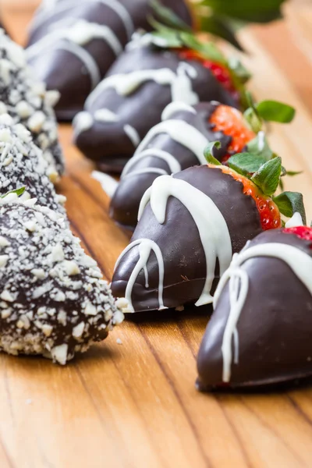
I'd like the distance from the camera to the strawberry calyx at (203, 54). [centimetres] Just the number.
35.9
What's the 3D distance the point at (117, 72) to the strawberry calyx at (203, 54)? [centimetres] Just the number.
2.6
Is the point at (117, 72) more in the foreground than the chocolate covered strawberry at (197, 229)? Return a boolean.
false
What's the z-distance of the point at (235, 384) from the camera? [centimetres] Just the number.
25.7
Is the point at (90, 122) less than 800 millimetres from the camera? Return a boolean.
true
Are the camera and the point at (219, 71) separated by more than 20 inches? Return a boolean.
false
